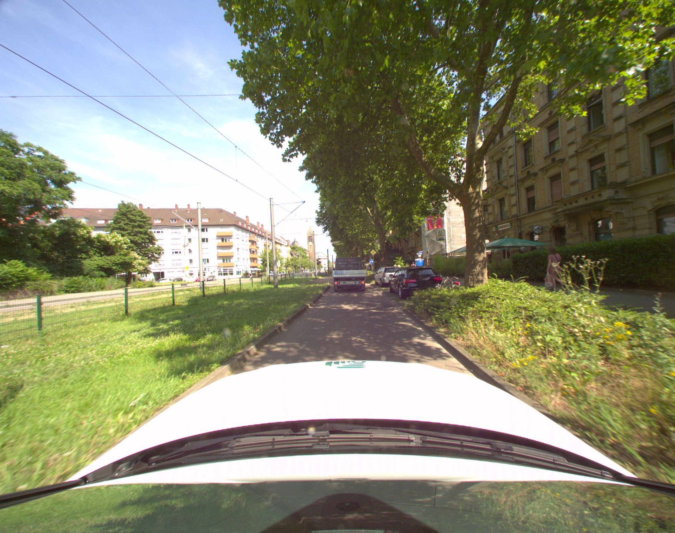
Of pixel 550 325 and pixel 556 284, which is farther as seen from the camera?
pixel 556 284

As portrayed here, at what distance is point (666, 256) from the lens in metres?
7.67

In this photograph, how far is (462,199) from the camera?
7797 millimetres

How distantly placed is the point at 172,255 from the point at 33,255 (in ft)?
136

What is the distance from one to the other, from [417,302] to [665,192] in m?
15.3

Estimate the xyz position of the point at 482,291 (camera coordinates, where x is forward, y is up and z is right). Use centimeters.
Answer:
(631, -64, 350)

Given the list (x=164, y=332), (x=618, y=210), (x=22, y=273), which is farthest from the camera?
(x=22, y=273)

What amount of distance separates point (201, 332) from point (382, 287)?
1353 centimetres

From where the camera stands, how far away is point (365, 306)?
32.8ft

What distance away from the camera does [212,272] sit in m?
70.6

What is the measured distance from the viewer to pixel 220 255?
7026 centimetres

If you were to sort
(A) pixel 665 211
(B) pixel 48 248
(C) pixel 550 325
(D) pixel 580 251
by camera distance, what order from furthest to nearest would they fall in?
(B) pixel 48 248 > (A) pixel 665 211 > (D) pixel 580 251 > (C) pixel 550 325

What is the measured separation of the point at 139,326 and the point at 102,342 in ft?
5.36

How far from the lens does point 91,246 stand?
35673 mm

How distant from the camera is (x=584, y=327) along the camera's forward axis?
374 cm

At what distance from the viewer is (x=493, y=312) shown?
5.38 m

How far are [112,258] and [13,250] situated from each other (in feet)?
30.9

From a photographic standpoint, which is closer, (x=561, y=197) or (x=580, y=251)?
(x=580, y=251)

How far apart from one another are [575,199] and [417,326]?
55.6 ft

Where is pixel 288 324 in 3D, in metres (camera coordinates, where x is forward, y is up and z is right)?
(6.96, -1.63, -1.47)

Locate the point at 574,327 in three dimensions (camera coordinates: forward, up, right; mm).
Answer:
(3559, -868, 3277)

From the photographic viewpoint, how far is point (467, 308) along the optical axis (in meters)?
5.72
